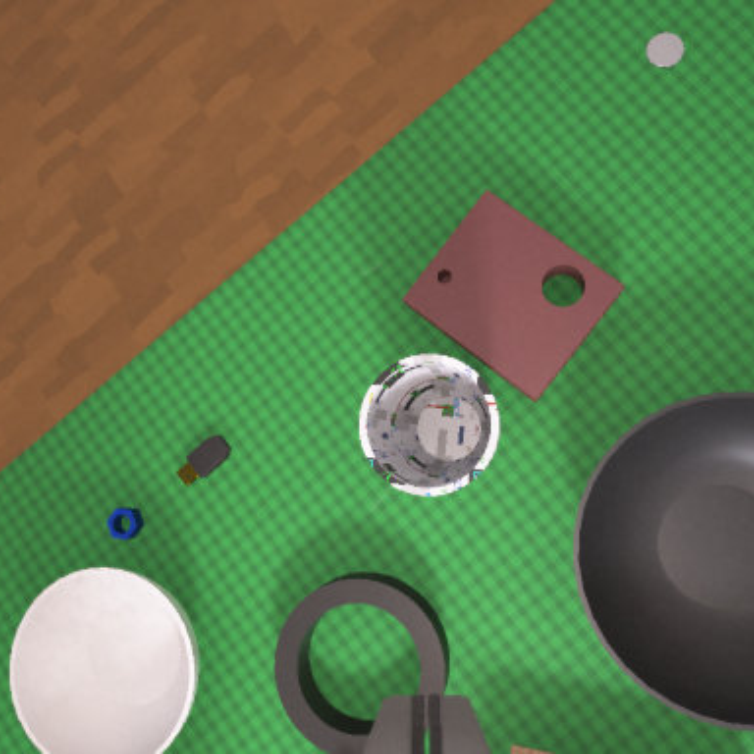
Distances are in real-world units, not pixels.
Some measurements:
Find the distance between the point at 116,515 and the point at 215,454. 3.1 in.
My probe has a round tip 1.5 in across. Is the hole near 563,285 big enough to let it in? No.
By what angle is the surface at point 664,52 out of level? 0 degrees.
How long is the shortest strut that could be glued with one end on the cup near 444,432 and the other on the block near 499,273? 0.6 in.
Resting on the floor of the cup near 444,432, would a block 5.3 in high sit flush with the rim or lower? No.
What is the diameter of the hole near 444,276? 0.4 in.
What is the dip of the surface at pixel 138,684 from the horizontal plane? 1 degree.
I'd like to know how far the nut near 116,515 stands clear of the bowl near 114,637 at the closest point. 0.9 in.
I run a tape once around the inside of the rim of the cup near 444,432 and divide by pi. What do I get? 2.5 in.
